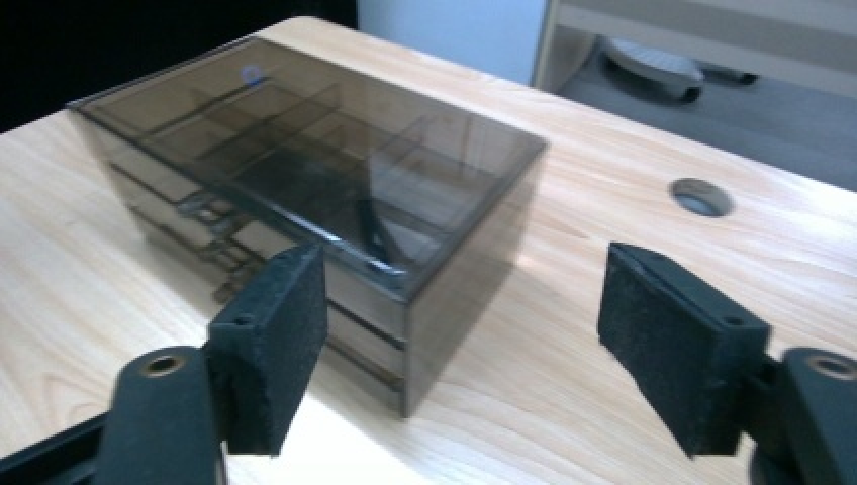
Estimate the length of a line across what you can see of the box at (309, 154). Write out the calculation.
Physical size ≈ 16.6 cm
Edge pixels: (219, 300), (360, 73)
Apparent size = √((360 − 219)² + (300 − 73)²) = 267 px
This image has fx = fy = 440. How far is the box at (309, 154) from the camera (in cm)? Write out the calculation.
Depth = focal length × physical size / apparent size = 440 × 16.6 / 267 = 27.4 cm
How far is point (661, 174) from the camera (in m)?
0.382
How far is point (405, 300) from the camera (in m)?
0.159
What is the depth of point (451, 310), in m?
0.211
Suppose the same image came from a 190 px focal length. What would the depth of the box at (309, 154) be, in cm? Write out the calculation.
Depth = focal length × physical size / apparent size = 190 × 16.6 / 267 = 11.8 cm
